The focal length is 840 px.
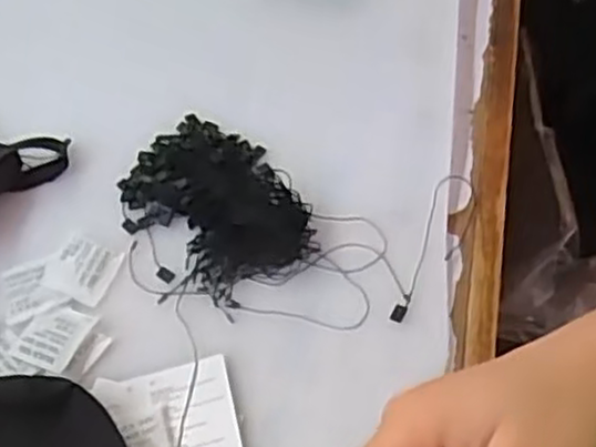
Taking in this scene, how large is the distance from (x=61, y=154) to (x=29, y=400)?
0.175 metres

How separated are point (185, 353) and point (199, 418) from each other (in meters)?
0.041

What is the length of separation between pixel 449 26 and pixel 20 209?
12.33 inches

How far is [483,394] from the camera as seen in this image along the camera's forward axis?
0.950 ft

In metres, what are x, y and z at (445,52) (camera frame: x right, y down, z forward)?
(0.101, -0.114, 0.585)

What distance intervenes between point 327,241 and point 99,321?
0.468 feet

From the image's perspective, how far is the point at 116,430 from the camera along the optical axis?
0.442m

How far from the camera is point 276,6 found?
24.37 inches

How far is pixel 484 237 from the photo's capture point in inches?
20.31

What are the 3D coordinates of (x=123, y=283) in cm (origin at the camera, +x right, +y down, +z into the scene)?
(-10.6, 3.8, 51.1)

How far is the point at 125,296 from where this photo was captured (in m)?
0.506

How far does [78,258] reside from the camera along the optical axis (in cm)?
51.4

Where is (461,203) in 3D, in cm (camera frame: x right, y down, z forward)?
(10.2, -1.1, 52.5)

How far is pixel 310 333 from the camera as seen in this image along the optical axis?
0.483 m

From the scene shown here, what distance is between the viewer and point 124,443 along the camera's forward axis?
439mm

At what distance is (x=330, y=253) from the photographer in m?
0.503

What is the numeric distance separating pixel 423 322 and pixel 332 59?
0.714 ft
